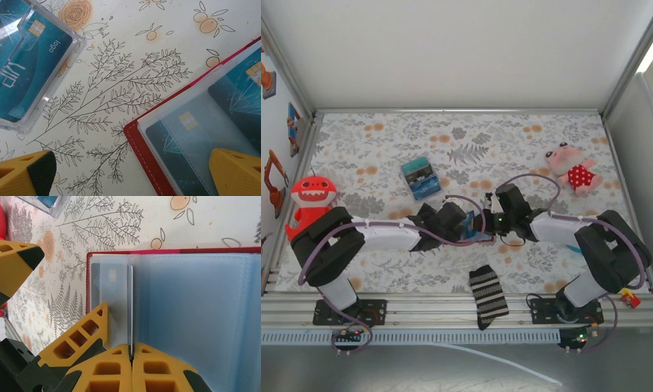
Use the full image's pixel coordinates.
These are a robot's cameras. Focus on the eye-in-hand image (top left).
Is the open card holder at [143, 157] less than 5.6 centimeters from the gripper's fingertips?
Yes.
